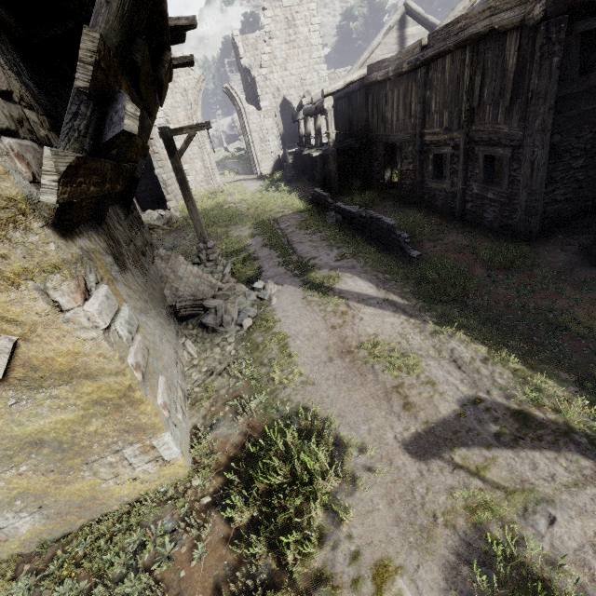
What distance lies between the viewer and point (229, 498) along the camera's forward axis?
13.8ft

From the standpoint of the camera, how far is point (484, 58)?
8523 millimetres

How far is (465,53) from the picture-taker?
909 cm

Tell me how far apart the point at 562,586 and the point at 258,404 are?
4289 millimetres

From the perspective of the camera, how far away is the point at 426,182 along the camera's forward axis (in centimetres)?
1226

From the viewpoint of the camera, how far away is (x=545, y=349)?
5.32 meters

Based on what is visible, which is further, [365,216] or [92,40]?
[365,216]

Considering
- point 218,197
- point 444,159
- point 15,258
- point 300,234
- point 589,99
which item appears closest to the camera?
point 15,258

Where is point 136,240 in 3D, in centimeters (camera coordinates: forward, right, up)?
(650, -352, 125)

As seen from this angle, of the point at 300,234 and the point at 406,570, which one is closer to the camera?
the point at 406,570

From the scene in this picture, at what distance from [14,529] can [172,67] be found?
29.6 ft

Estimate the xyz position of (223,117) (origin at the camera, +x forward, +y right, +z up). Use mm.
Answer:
(61219, -15400, 37018)

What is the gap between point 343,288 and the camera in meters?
8.15

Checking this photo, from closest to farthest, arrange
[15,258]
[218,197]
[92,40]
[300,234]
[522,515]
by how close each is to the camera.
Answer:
[92,40] → [15,258] → [522,515] → [300,234] → [218,197]

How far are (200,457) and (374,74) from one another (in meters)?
16.6

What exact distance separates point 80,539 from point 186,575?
68.0 inches

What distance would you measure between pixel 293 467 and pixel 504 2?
11.7 m

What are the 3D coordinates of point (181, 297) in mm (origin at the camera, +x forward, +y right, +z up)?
(7918, -3105, 12)

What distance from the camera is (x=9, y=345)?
3.03m

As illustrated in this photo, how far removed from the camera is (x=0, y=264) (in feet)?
9.35

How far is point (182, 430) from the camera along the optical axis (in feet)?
16.4

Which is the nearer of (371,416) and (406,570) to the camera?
(406,570)

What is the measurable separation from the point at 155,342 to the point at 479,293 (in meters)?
6.88
